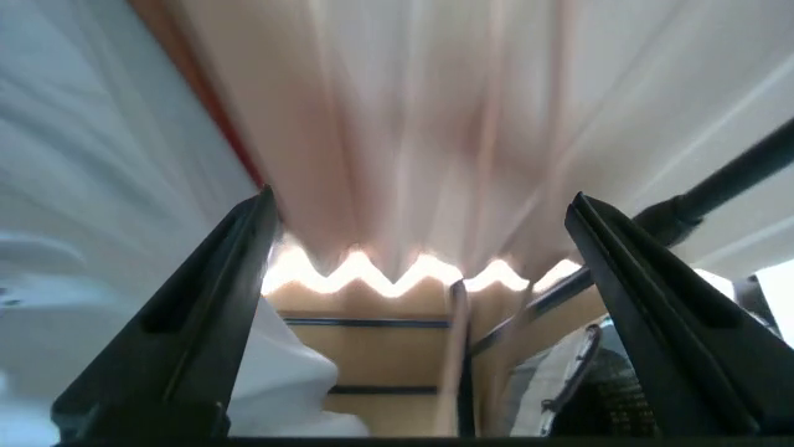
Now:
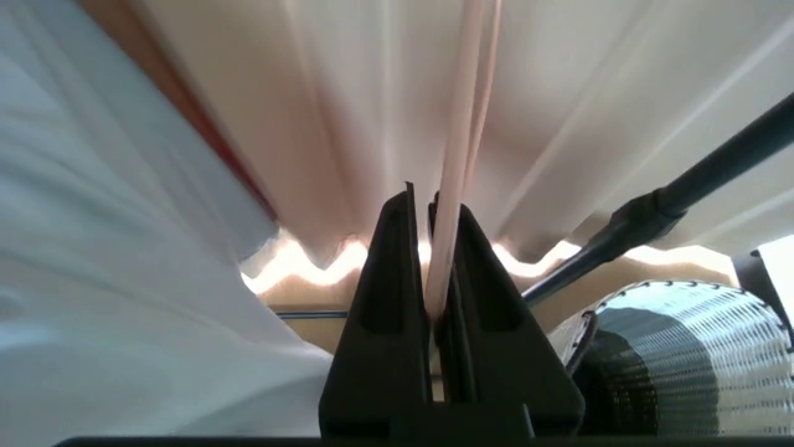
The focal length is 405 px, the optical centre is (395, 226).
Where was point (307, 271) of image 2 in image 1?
[308, 277]
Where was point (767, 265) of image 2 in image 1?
[763, 291]
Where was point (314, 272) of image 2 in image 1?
[316, 279]
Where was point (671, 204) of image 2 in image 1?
[690, 209]
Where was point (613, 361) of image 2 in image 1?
[612, 381]
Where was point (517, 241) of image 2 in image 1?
[521, 258]
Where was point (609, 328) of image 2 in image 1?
[609, 346]
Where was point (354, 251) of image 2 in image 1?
[357, 260]
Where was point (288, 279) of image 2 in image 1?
[289, 285]
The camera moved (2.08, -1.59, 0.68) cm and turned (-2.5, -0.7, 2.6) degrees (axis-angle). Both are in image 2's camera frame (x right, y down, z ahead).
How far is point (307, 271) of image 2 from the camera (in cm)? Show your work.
Same point in image 1: (308, 277)
Lens distortion: small
Without the rotation = (308, 277) rotated by (2.5, 0.7, -2.6) degrees = (316, 263)
Parallax in x = 316 − 307 = 9 px, too small to triangulate
Depth ≈ 100.2 cm
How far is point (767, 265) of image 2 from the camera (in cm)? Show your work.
Same point in image 1: (763, 291)
Lens distortion: small
Without the rotation = (763, 291) rotated by (2.5, 0.7, -2.6) degrees = (772, 257)
Parallax in y = 257 − 265 = -8 px, too small to triangulate
Depth ≈ 95.6 cm
